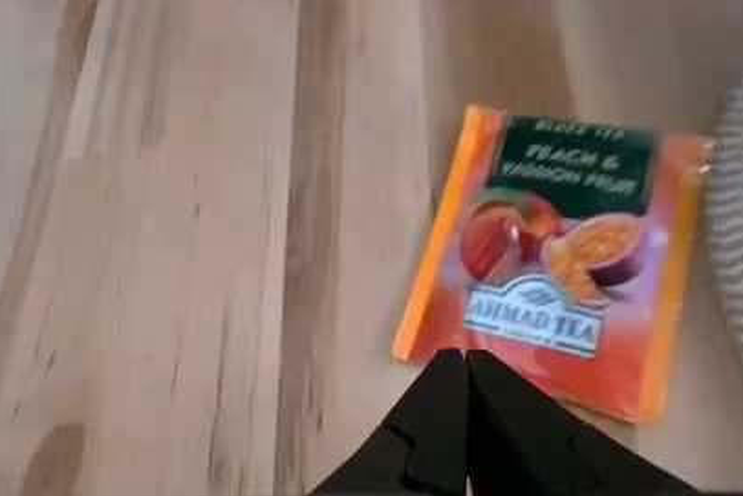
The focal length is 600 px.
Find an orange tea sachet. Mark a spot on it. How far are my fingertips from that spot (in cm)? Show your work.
Where the fingertips would meet: pixel (472, 370), depth ≈ 10.9 cm
Orange tea sachet: pixel (548, 288), depth ≈ 14.7 cm
Forward = object depth − fingertip depth = 14.7 − 10.9 = 3.8 cm
Right of the fingertips ≈ 2.2 cm
Down from the fingertips ≈ -1.4 cm
Total distance = √(forward² + right² + down²) = √(3.8² + 2.2² + (-1.4)²) = 4.6 cm
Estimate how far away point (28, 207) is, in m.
0.203
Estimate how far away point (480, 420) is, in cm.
8.4
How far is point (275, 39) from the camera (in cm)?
21.0
